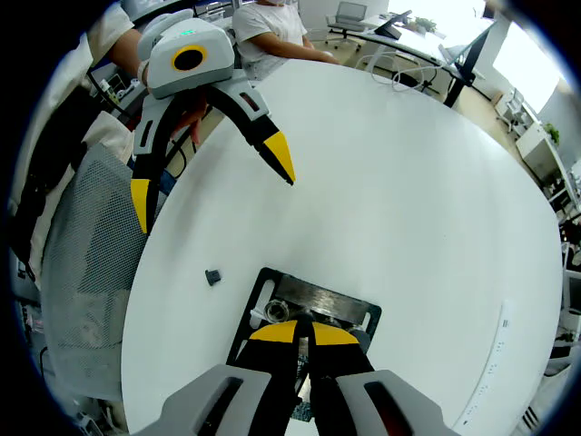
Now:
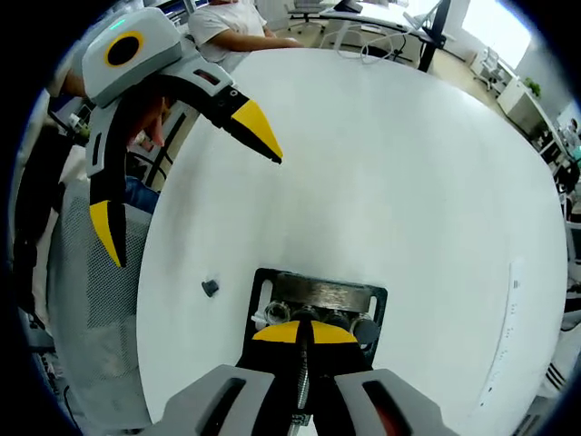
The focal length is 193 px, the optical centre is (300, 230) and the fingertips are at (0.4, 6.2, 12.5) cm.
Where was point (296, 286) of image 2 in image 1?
[299, 289]
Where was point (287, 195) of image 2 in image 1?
[297, 205]
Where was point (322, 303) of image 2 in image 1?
[321, 309]
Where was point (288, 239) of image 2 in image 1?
[293, 245]
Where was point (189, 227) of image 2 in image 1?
[199, 216]
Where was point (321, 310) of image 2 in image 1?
[319, 315]
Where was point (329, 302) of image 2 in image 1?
[328, 310]
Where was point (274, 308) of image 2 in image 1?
[274, 306]
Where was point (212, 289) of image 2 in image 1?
[215, 279]
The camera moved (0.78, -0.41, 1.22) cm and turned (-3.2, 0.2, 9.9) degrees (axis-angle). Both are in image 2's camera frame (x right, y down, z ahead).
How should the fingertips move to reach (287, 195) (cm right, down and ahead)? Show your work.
In image 1: (297, 205)
Lens distortion: small
With the camera's turn undone = (297, 205) rotated by (3.2, -0.2, -9.9) degrees = (291, 195)
Parallax in x = 291 - 287 = 4 px, too small to triangulate
Estimated depth ≈ 21.6 cm
Right of the camera = (x - centre x) * depth / focal length = (287 - 300) * 21.6 / 193 = -1.5 cm
Down from the camera = (y - centre y) * depth / focal length = (195 - 230) * 21.6 / 193 = -3.9 cm
Offset = (right, down, depth) - fingertips = (-1.5, -3.9, 21.6) - (0.4, 6.2, 12.5) = (-1.9, -10.1, 9.1) cm
Would the fingertips close on that exact spot? no
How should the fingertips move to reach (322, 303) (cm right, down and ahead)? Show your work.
In image 1: (321, 309)
Lens distortion: small
With the camera's turn undone = (321, 309) rotated by (3.2, -0.2, -9.9) degrees = (332, 292)
Parallax in y = 292 - 303 = -11 px
Pixels from centre = 292 - 230 = 62 px
Depth = (focal length * move down - pixels from centre * move ahead) / parallax = (193 * (-0.41) - 62 * 1.22) / (-11) = (-79.13 - 75.64) / (-11) = -154.77 / (-11) = 14.1 cm
Right of the camera ≈ 1.7 cm
Down from the camera ≈ 5.6 cm
Offset = (right, down, depth) - fingertips = (1.7, 5.6, 14.1) - (0.4, 6.2, 12.5) = (1.3, -0.6, 1.6) cm
Would the fingertips close on that exact spot? no
